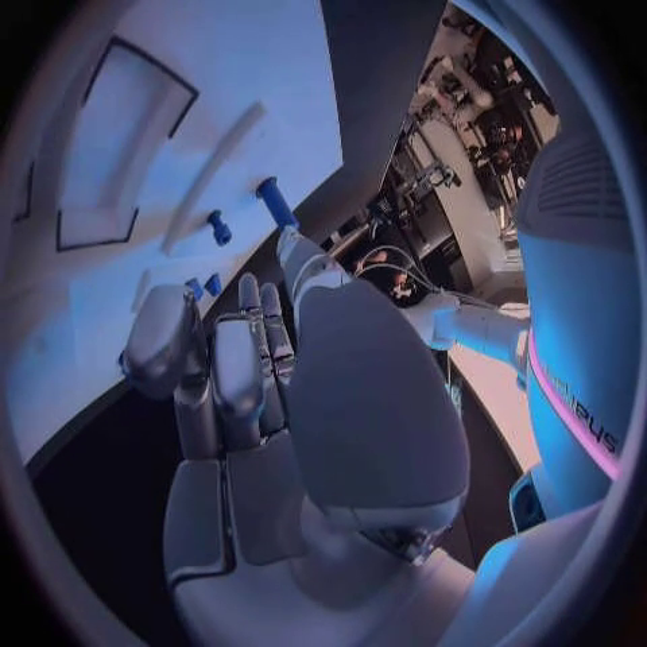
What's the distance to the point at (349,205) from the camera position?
45.1 centimeters
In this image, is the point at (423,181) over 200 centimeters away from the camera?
no
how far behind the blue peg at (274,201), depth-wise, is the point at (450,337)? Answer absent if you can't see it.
27.3 centimeters
